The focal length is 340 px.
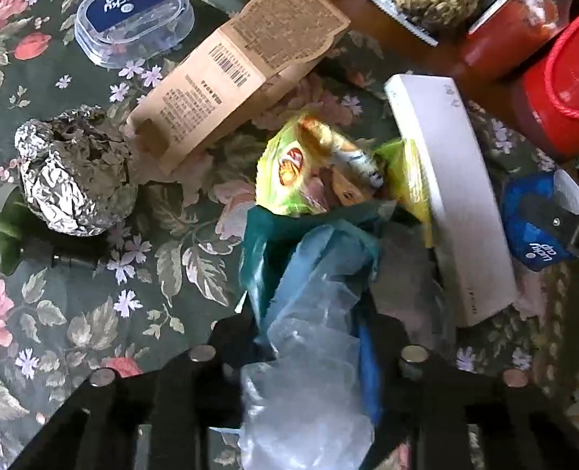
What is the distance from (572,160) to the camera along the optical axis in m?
0.229

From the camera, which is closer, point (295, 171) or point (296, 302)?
point (296, 302)

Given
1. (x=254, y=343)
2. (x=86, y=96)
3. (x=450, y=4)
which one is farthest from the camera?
(x=450, y=4)

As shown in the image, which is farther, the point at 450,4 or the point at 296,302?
the point at 450,4

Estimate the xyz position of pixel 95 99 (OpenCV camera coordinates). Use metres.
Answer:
(-0.108, -0.071, 0.152)

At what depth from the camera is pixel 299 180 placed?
0.459 feet

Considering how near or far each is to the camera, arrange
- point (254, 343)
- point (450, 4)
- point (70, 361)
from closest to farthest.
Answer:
point (254, 343) < point (70, 361) < point (450, 4)

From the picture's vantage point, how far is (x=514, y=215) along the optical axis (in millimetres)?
181

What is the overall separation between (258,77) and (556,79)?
0.781 feet

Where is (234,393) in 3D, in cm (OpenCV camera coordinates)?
(-1.5, 4.2, 8.1)

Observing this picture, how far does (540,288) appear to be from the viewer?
0.675ft

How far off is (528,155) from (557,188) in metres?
0.061

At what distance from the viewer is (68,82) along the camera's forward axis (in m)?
0.149

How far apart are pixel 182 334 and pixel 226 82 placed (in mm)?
116

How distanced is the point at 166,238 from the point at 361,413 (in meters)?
0.112

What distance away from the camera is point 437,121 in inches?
6.99

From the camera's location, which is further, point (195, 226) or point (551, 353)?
point (551, 353)

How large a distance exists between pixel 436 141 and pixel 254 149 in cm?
10.3

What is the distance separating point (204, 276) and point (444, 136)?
6.02 inches

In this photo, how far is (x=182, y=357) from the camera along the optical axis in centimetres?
8.2

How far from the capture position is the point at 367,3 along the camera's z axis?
223 millimetres

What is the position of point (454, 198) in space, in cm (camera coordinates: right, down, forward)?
(9.2, -1.9, 17.2)

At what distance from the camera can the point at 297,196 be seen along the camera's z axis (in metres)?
0.139
